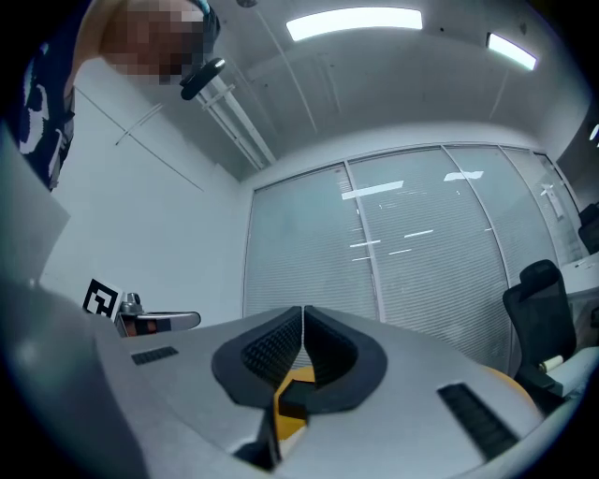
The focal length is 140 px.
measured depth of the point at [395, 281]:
79.6 centimetres
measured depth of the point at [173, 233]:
87.7 centimetres
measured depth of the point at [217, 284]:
115.9 centimetres
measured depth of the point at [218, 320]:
105.4 centimetres
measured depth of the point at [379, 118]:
136.5 centimetres
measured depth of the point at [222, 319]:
108.8 centimetres
